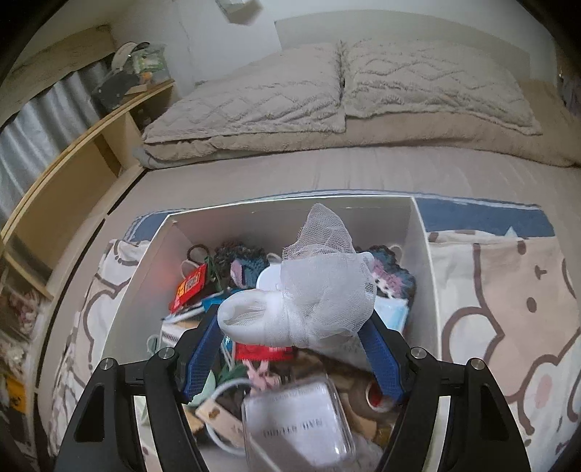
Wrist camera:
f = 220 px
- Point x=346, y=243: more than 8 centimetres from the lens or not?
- Yes.
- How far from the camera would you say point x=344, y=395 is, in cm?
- 15.7 centimetres.
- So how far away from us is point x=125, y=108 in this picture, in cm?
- 56.0 centimetres.
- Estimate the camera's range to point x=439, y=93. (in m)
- 0.384 metres.
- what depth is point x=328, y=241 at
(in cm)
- 11.7 centimetres.
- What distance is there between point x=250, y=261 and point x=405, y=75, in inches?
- 23.6 inches.
